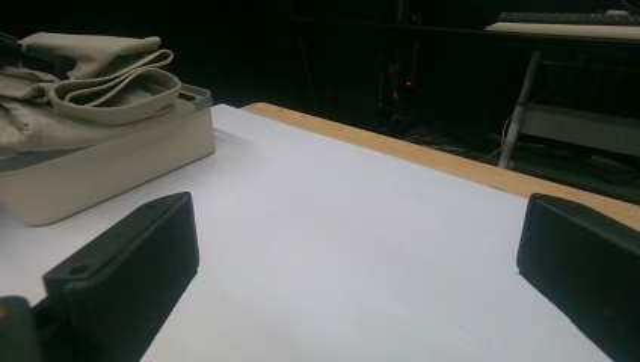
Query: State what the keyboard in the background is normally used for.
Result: typing on a computer
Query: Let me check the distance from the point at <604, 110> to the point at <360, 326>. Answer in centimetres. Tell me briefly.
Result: They're about 218.0 centimeters apart.
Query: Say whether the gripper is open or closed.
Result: open
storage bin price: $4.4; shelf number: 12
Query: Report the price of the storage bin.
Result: $4.4
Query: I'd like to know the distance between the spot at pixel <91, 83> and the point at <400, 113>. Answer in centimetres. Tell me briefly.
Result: roughly 201.8 centimeters
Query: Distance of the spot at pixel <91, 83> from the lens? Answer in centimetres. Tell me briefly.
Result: Close to 35.2 centimeters.
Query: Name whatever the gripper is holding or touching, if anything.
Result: nothing
